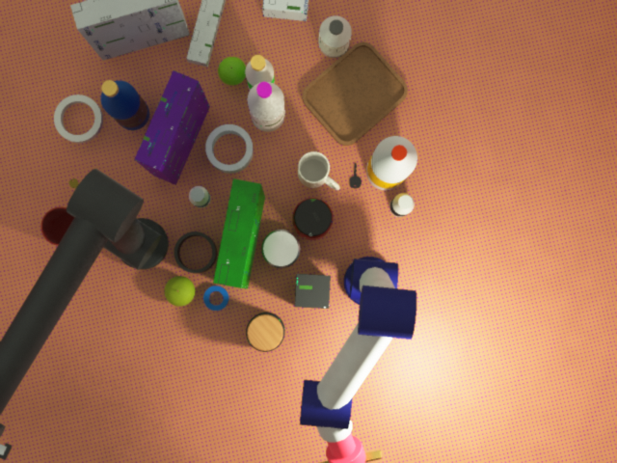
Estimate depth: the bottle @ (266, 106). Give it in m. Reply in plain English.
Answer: The z-distance from the camera to the bottle @ (266, 106) is 2.14 m.
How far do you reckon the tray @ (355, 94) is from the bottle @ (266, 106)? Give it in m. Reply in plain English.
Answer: distance from the tray @ (355, 94) to the bottle @ (266, 106) is roughly 0.30 m
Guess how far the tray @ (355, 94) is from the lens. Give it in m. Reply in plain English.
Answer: The depth of the tray @ (355, 94) is 2.37 m.
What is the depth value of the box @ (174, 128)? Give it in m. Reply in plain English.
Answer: From the look of it, the box @ (174, 128) is 2.07 m from the camera.
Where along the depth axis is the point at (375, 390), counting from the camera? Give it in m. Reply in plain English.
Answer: From the viewpoint of this photo, the point at (375, 390) is 2.34 m away.
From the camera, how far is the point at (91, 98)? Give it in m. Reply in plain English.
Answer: The point at (91, 98) sits 2.34 m from the camera.
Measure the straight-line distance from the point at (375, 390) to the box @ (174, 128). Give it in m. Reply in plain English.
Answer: A string stretched from the point at (375, 390) to the box @ (174, 128) would measure 0.74 m.
